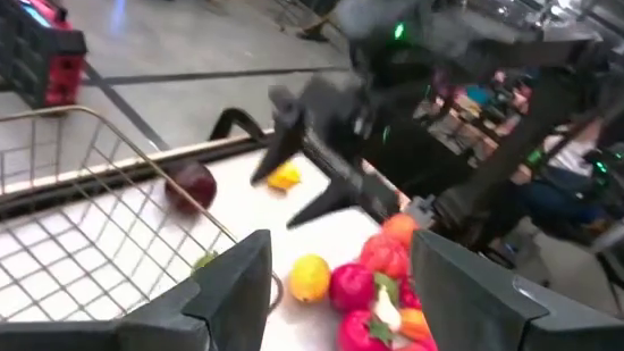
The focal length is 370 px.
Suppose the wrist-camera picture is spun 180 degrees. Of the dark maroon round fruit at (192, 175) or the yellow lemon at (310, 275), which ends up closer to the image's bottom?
The dark maroon round fruit
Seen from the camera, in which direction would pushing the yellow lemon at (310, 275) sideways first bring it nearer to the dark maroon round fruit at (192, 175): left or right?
Left
